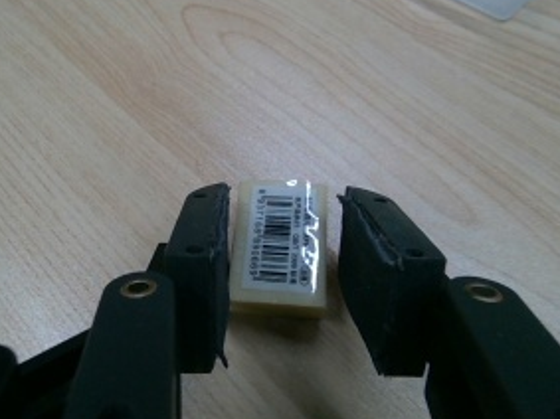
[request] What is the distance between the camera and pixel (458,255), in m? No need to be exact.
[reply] 0.12 metres
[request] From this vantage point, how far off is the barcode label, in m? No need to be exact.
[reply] 0.09 metres
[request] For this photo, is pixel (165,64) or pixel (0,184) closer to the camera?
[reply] Pixel (0,184)
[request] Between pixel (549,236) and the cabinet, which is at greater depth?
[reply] Not in this picture
